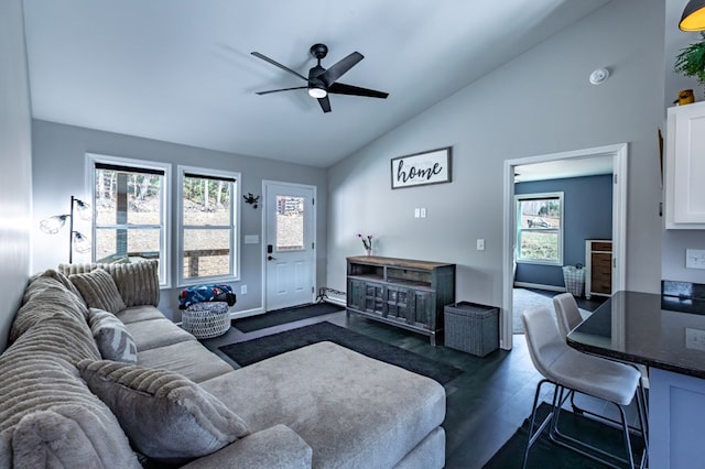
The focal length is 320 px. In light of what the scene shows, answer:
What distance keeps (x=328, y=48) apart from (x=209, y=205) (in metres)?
2.68

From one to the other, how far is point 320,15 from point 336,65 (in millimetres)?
393

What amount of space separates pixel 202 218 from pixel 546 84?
440 cm

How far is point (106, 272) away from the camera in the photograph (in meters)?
3.14

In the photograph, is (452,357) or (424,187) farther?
(424,187)

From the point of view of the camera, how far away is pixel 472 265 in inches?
150

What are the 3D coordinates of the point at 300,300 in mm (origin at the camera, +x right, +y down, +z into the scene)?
(-883, 1107, 5414)

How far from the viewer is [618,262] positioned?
2.83m

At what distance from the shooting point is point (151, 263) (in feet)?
11.5

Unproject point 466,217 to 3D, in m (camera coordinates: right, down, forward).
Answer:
(1.37, -0.21, 3.86)

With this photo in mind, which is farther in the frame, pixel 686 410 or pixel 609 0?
pixel 609 0

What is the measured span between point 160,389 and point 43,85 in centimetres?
338

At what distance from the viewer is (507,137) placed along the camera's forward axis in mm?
3523

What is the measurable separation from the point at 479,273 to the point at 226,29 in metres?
3.45

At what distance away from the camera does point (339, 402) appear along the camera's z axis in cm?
145

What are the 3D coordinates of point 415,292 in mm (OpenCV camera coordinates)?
(754, 688, 3816)

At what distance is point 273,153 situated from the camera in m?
4.82

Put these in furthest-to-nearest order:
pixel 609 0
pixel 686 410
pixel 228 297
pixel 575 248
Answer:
1. pixel 575 248
2. pixel 228 297
3. pixel 609 0
4. pixel 686 410

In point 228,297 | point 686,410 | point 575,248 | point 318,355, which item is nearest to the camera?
point 686,410

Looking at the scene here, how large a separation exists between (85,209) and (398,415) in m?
3.75

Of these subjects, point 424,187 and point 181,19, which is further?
point 424,187

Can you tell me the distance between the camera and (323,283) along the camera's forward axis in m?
5.73

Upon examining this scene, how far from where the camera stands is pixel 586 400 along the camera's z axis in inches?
97.9
